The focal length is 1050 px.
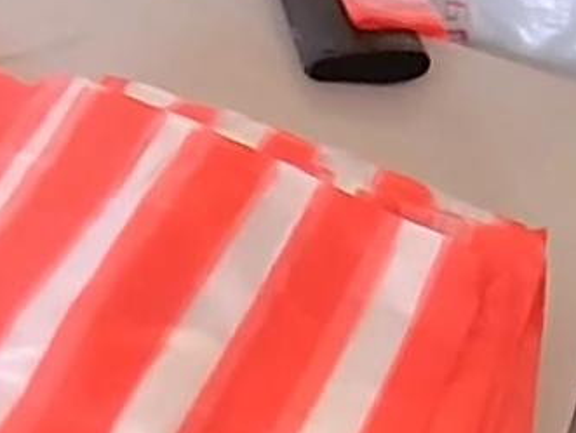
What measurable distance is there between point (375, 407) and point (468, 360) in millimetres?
54

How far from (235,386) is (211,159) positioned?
0.120 metres

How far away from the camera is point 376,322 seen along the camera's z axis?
0.540 m

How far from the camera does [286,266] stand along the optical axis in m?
0.546

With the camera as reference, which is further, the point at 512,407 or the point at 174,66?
the point at 174,66

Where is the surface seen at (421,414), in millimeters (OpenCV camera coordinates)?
(64, 96, 518)

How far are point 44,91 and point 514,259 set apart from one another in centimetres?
27.9

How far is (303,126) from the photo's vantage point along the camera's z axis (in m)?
0.784

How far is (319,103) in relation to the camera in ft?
2.616

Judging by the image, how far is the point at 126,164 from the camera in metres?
0.562

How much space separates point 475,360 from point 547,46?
0.437 m

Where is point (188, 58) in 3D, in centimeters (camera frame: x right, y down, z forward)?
(-7.8, -12.5, 81.6)

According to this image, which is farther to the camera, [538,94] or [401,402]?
[538,94]

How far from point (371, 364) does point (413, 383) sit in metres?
0.022

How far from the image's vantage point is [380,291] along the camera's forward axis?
21.53 inches

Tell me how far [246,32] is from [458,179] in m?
0.205

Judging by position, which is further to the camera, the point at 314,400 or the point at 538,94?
the point at 538,94

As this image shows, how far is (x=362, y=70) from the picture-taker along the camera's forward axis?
0.800 meters

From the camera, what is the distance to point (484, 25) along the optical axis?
90.2 centimetres

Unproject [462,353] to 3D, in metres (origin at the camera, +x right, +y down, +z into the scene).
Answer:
(0.086, 0.068, 0.534)

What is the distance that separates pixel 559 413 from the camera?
24.29 inches
